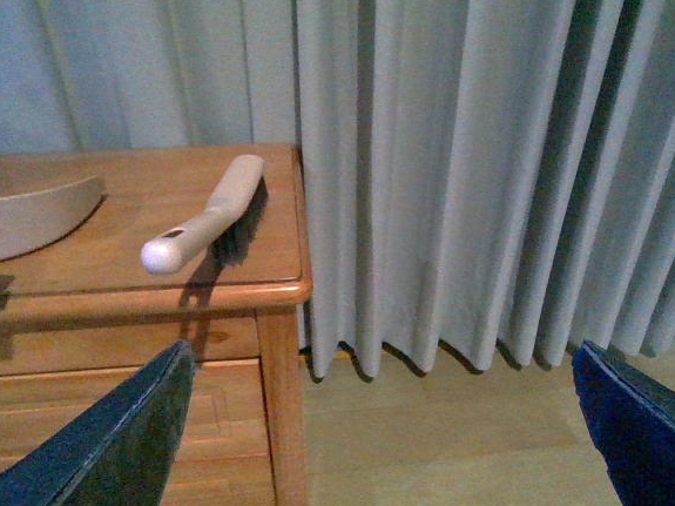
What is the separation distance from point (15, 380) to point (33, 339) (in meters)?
0.05

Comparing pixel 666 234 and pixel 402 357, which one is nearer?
pixel 666 234

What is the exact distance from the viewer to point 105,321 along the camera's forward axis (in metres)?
0.41

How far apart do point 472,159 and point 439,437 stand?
1.633 feet

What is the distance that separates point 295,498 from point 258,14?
647mm

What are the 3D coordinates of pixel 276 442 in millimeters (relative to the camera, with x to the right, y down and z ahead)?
(-68, 211, 520)

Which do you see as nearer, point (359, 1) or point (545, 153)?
point (359, 1)

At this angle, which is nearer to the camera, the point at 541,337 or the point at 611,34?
the point at 611,34

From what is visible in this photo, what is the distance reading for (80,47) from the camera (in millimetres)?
670

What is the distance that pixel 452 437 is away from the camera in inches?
33.13

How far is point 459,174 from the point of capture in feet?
2.53

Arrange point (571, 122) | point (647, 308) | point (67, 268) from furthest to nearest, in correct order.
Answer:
point (647, 308) > point (571, 122) > point (67, 268)

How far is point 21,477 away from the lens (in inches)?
2.52

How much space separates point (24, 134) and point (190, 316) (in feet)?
1.67

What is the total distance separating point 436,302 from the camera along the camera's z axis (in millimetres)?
888

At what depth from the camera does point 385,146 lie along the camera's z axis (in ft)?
2.31

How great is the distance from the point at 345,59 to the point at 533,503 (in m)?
0.74

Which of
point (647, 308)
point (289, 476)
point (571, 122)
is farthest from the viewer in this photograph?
point (647, 308)

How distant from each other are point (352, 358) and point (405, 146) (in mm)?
495

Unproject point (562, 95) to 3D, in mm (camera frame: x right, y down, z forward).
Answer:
(351, -245, 720)

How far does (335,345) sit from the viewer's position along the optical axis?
3.048ft

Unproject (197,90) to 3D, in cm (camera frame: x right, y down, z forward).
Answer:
(-21.5, -25.0, 72.1)

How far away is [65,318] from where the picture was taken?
39.4 centimetres
